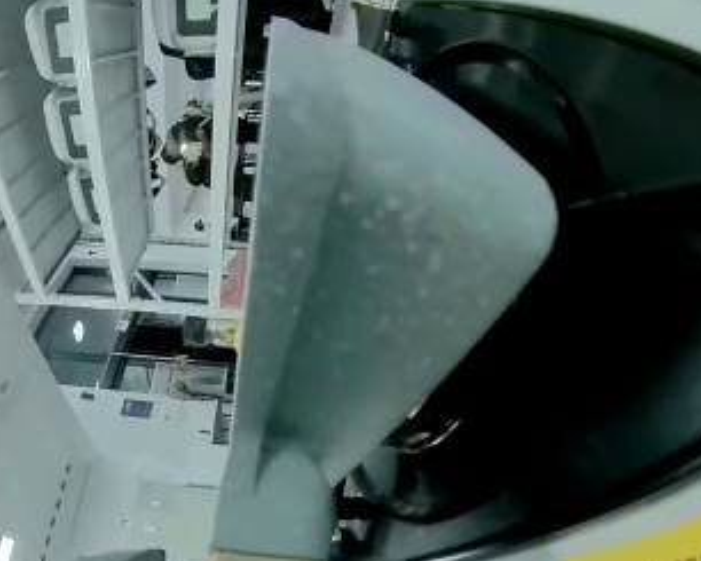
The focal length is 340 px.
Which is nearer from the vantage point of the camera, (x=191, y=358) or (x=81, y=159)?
(x=81, y=159)

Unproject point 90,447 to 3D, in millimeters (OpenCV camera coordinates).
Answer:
(-3095, 1905, 3032)

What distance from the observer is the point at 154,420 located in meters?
3.730

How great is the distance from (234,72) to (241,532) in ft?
3.949

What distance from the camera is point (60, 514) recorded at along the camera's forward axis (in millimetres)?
2298

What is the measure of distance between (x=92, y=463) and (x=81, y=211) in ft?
11.750

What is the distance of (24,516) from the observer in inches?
67.60

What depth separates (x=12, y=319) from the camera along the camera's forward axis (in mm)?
1901

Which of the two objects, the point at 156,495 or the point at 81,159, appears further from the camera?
the point at 156,495

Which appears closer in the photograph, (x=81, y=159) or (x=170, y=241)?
(x=81, y=159)

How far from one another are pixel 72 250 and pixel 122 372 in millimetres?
3536

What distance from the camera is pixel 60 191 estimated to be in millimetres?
1351

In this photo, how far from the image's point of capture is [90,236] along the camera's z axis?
163.0 centimetres

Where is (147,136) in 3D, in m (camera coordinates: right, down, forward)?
(-0.868, -0.724, 1.447)

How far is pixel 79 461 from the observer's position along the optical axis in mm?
2889

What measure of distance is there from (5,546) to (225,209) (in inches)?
111.26

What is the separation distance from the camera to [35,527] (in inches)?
72.55
